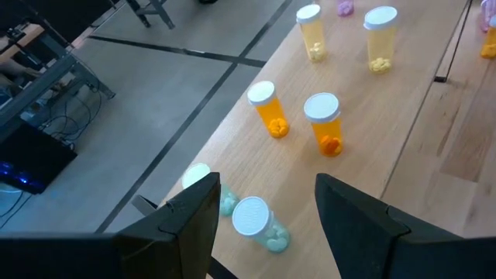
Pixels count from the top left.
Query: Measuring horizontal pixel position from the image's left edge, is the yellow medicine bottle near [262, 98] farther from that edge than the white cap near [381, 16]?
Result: no
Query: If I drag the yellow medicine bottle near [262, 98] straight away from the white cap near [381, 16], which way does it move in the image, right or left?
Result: left
